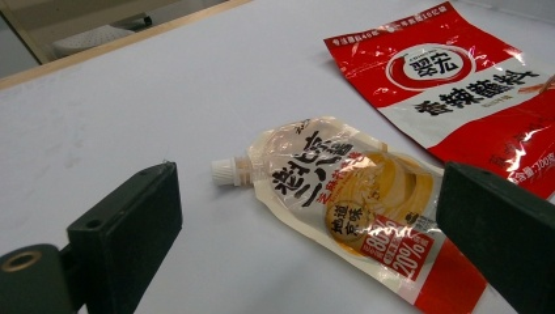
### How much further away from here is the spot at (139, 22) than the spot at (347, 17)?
1.512 m

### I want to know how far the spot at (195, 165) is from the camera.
0.218 m

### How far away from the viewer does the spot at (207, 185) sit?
0.204 m

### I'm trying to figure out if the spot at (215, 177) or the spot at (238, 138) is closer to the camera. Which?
the spot at (215, 177)

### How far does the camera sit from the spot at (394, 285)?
0.143 m

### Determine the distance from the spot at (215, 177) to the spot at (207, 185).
0.016 m

